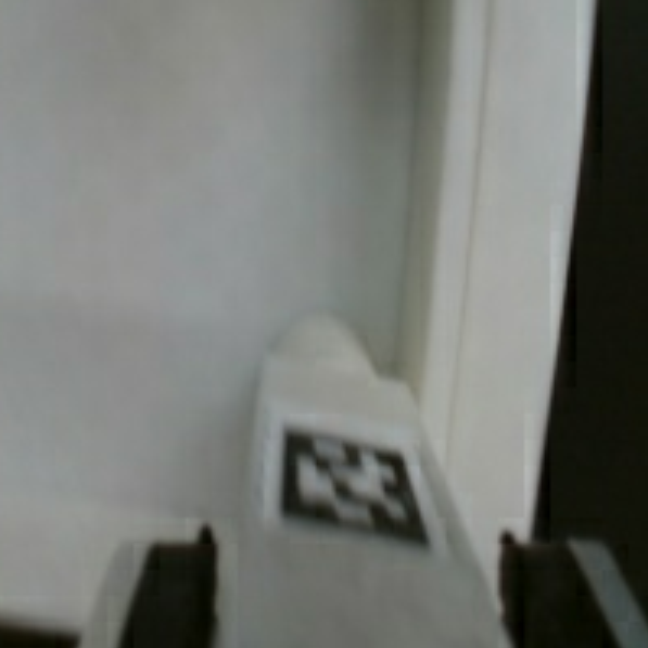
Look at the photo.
Along the viewing direction, how far away is the point at column 620, row 506 in cm? Use a full sentence.

From the viewpoint of this photo, the point at column 620, row 506 is 14.5 centimetres away.

Determine whether the point at column 154, row 239 is located at a distance greater than 9 centimetres from the camera. Yes or no?

yes

Could you estimate how far the point at column 643, row 337 is from the camera in cm? Use a full sentence.

From the look of it, the point at column 643, row 337 is 13.9 centimetres from the camera.

